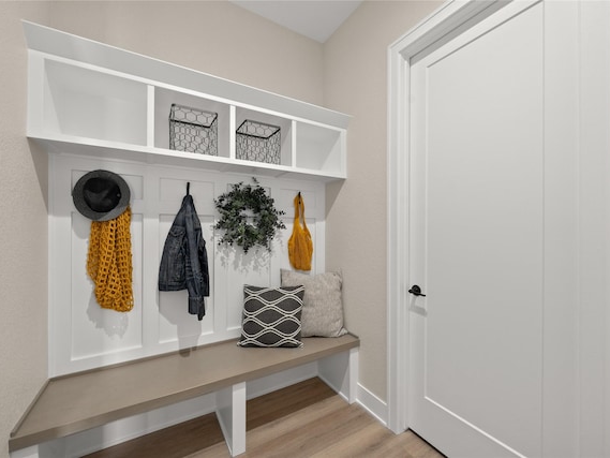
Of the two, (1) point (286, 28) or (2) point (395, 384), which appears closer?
(2) point (395, 384)

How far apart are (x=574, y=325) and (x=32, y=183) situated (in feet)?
7.36

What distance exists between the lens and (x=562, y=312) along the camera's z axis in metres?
0.98

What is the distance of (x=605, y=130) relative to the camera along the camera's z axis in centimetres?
85

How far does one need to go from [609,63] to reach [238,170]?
173cm

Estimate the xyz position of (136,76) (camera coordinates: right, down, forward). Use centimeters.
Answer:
(-85, -77, 142)

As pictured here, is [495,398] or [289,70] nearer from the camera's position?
[495,398]

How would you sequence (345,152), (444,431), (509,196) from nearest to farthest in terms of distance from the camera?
(509,196)
(444,431)
(345,152)

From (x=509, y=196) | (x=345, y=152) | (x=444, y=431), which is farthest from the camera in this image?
(x=345, y=152)

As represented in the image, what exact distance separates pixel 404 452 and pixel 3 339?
185cm

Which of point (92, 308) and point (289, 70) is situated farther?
point (289, 70)

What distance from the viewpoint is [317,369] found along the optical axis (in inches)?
87.3

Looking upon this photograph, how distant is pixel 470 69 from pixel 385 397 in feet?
6.17

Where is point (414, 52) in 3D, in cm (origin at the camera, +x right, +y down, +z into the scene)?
(62, -100, 152)

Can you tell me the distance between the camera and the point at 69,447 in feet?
4.75

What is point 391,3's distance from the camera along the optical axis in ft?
5.25

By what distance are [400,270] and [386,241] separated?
0.64 ft

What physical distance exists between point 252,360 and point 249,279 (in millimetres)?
551

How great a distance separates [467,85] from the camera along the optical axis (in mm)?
1294

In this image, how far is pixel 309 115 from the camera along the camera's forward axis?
1884mm

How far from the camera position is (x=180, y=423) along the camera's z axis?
1.71 meters

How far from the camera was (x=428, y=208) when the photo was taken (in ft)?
4.90

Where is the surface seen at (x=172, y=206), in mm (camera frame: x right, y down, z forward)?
(-817, -139, 1714)
